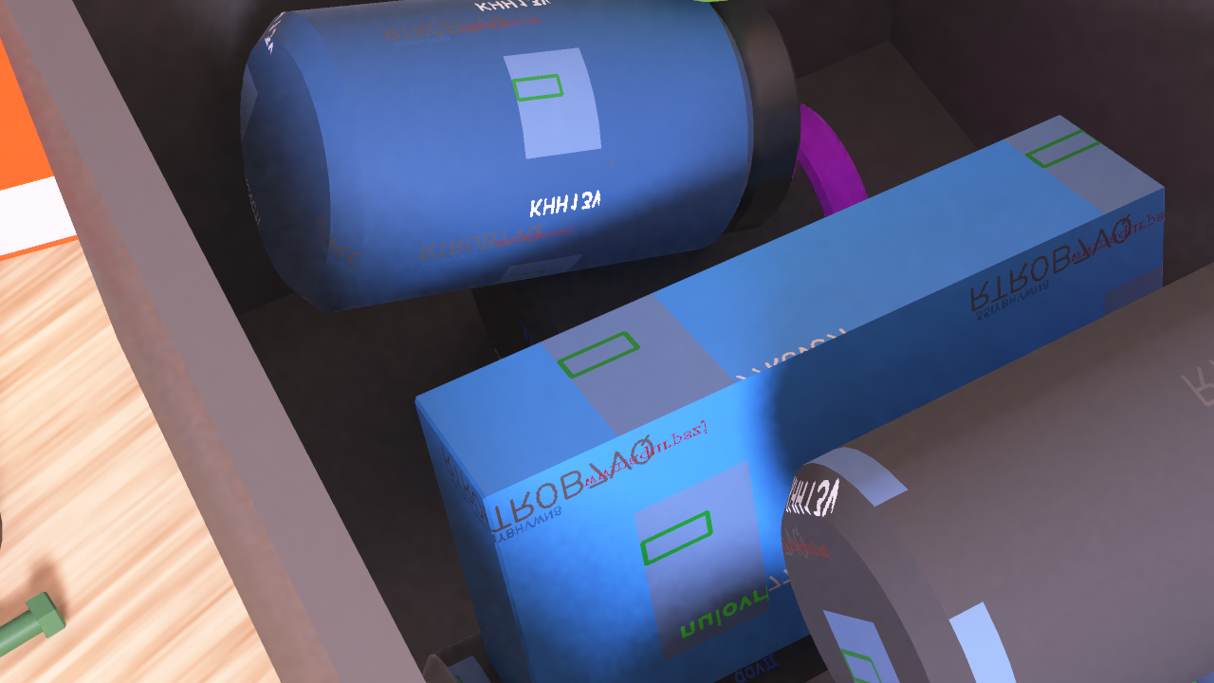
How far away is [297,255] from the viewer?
498mm

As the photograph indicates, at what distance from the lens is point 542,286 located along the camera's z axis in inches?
22.27

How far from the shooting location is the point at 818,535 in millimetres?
378

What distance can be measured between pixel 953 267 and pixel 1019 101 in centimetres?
20.4

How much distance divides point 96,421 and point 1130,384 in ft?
1.187

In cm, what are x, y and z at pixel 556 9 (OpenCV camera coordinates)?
(-1.3, -8.5, 50.5)

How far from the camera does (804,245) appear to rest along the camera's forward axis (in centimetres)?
46.7

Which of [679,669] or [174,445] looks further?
[174,445]

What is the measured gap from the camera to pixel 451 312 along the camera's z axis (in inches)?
25.30

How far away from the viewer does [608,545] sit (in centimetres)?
44.1

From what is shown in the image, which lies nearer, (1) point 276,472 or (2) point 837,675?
(1) point 276,472

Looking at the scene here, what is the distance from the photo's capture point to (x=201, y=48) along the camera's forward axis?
54.1 cm

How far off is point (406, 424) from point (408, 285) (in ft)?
0.439

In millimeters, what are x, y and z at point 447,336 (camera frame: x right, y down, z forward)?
(-51, -2, 638)

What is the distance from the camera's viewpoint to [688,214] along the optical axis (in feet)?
1.705

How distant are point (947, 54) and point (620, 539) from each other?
29.1cm

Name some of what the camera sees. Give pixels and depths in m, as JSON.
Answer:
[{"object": "jar", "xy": [509, 138], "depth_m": 0.483}]

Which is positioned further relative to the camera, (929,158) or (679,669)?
(929,158)
